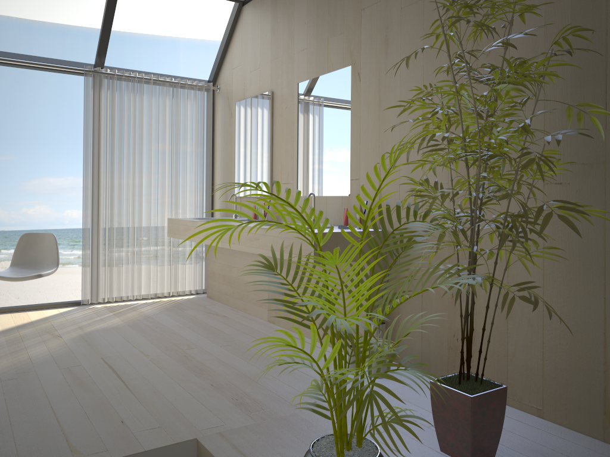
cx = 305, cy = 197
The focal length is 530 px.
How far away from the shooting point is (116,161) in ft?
15.6

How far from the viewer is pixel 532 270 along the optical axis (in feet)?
7.77

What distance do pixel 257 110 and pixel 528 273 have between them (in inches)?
110

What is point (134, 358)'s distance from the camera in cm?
314

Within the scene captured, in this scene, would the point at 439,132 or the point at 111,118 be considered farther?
the point at 111,118

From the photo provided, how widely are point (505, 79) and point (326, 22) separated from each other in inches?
87.1

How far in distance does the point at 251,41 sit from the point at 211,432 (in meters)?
3.46

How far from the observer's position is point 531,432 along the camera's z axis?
2.18 metres

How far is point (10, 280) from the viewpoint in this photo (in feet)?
12.5

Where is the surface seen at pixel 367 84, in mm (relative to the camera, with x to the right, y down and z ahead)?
(394, -715, 3341)

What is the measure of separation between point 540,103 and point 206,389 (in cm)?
209

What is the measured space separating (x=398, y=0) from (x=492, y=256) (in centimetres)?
181

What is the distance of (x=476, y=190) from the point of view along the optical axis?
2.03 m

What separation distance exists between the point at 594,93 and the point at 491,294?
101cm

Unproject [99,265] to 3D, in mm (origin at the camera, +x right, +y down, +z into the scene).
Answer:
(-1827, 611, 4681)

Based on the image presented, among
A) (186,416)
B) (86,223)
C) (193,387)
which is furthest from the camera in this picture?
(86,223)

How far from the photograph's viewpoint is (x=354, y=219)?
1.49 m

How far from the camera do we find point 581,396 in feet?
7.14

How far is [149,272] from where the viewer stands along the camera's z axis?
4859mm

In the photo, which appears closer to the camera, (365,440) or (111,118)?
(365,440)

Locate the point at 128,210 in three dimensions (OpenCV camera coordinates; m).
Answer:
(-1.59, 0.12, 4.76)

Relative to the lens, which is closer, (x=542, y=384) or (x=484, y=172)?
(x=484, y=172)

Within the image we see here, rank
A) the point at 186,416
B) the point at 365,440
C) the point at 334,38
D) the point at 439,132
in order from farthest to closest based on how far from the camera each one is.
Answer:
1. the point at 334,38
2. the point at 186,416
3. the point at 439,132
4. the point at 365,440
